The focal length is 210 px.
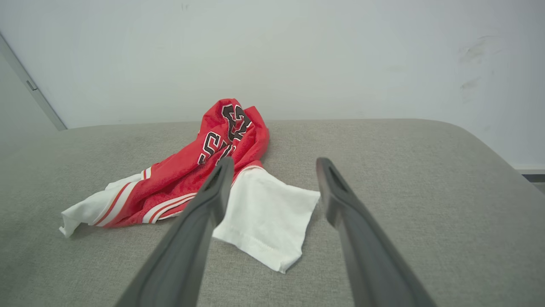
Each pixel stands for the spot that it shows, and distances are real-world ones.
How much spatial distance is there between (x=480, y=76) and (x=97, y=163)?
93.4 cm

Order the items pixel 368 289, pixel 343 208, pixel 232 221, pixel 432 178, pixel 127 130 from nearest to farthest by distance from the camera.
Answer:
1. pixel 368 289
2. pixel 343 208
3. pixel 232 221
4. pixel 432 178
5. pixel 127 130

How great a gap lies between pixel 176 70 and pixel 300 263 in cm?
62.1

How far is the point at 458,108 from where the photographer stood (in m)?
0.58

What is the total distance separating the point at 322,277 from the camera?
204 mm

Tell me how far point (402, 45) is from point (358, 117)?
211mm

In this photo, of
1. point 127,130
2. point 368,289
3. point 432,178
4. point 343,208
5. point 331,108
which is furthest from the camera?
point 331,108

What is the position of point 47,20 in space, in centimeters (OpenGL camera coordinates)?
(-66.2, 38.4, -56.5)

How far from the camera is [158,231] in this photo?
10.12 inches

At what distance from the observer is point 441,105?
584mm

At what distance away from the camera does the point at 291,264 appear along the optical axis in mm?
211

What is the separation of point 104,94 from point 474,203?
980 millimetres

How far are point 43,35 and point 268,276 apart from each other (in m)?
0.93

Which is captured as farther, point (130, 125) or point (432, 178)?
point (130, 125)

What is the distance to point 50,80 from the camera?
0.69 meters

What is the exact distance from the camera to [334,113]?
0.63 metres

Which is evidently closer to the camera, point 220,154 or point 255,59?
point 220,154

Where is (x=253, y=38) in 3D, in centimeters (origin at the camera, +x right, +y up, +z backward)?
(-4.6, 29.3, -54.0)

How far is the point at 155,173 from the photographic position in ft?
0.97

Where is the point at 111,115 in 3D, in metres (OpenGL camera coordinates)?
(-0.582, 0.130, -0.743)

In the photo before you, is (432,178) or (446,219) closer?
(446,219)

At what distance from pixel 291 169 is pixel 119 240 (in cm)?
24.8

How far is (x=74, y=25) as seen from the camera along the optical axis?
0.57 meters
